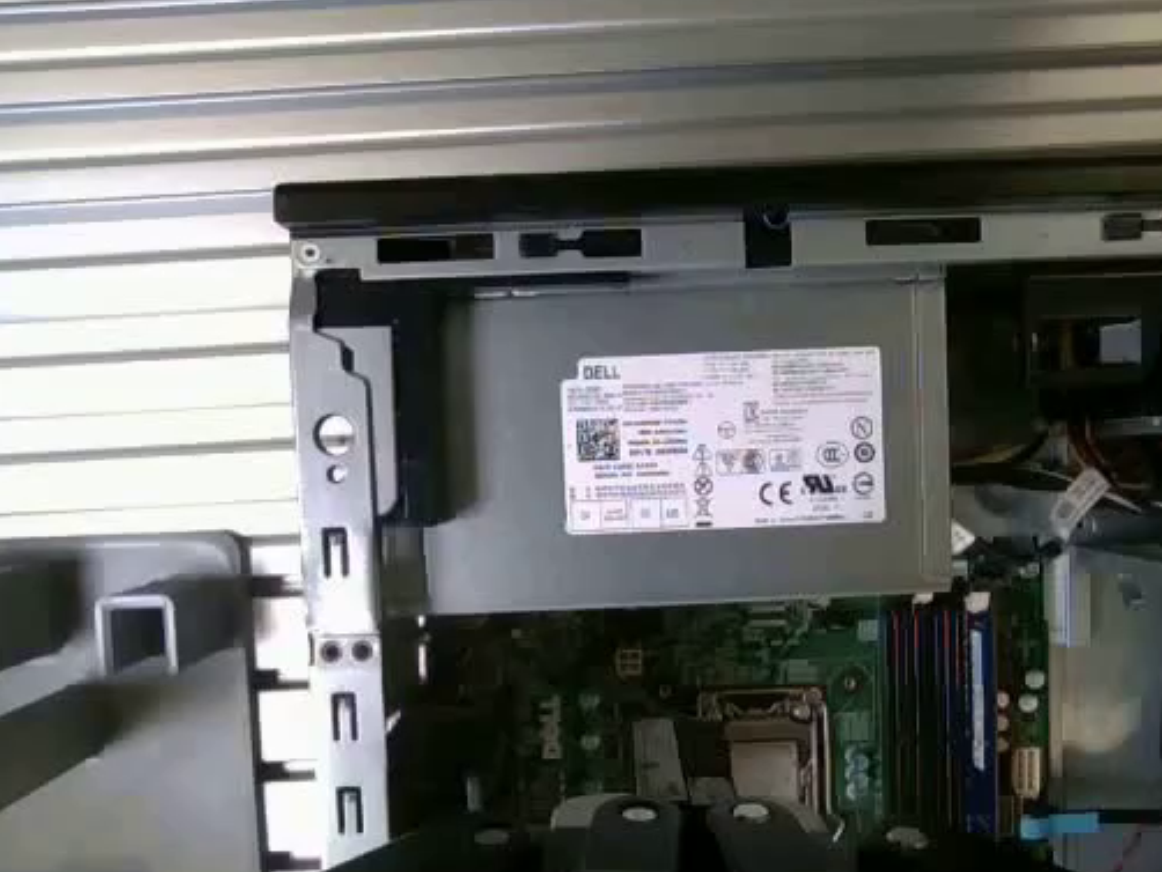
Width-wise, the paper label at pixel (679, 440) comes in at 43 millimeters.
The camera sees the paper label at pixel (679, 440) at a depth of 223 millimeters.
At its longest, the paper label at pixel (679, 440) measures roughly 77 millimeters.
